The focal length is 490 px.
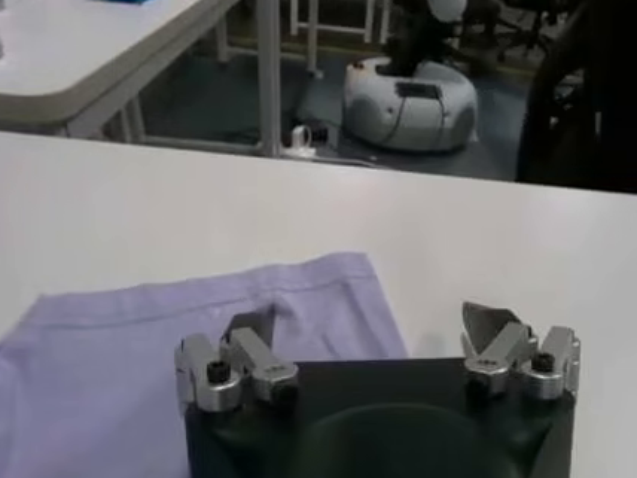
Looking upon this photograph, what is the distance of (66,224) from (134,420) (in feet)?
0.45

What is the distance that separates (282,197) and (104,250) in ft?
0.33

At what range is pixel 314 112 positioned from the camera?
2.41 meters

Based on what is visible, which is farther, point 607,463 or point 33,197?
point 33,197

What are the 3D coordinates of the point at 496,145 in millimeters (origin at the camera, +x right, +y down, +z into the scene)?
(827, -435, 2206)

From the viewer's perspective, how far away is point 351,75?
6.755 ft

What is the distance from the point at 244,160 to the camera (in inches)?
13.57

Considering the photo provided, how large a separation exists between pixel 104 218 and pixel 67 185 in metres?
0.04

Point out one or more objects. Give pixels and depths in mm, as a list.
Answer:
- sleeve [124,373]: 204 mm

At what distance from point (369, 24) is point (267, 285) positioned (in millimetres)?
3511

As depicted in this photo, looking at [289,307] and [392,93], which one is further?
[392,93]

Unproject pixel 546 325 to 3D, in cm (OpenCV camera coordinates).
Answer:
(11.2, 4.2, 22.9)

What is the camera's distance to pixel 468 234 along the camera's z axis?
0.939 ft

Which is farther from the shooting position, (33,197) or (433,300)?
(33,197)

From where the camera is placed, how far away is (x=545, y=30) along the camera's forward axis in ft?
10.91

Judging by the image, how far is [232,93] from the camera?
8.371 ft

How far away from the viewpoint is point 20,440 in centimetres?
18.2

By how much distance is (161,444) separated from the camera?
0.592 feet
